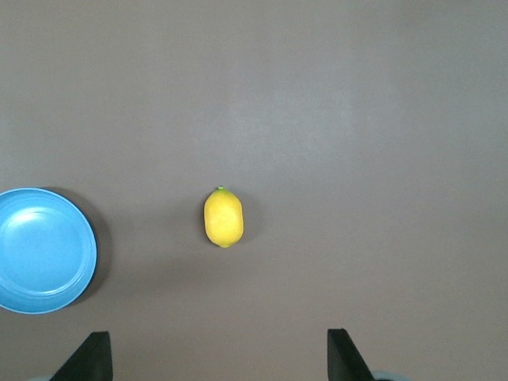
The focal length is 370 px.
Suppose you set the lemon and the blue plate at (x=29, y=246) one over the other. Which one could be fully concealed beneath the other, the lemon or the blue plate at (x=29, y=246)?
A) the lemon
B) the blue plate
A
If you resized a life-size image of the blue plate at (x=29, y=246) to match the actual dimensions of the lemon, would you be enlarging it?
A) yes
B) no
B
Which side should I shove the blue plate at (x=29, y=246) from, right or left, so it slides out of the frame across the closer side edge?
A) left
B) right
B
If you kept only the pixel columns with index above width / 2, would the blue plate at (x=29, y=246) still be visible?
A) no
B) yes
A
